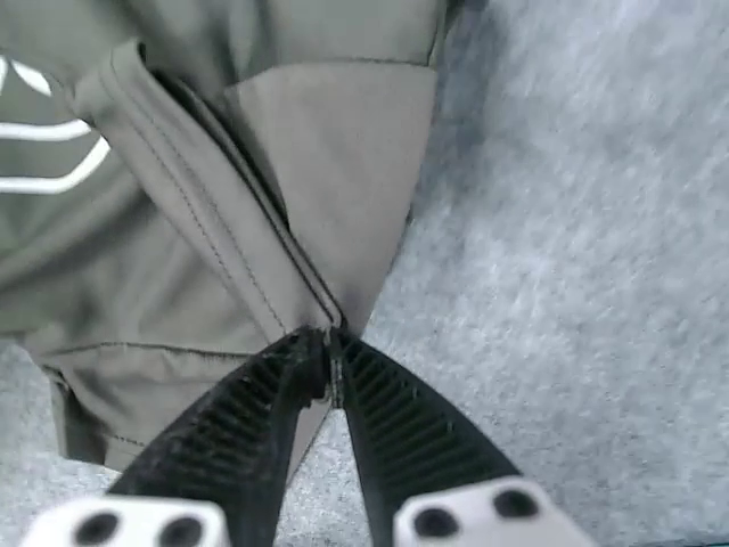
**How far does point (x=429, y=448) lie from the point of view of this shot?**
Approximately 9.2 centimeters.

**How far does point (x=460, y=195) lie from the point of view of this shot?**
Approximately 19.5 centimeters.

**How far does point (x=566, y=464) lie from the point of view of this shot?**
Approximately 23.7 centimeters.

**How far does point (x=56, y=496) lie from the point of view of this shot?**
Approximately 25.3 centimeters.

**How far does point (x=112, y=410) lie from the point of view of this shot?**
Approximately 21.6 centimeters.

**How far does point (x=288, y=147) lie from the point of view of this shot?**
Approximately 17.4 centimeters.

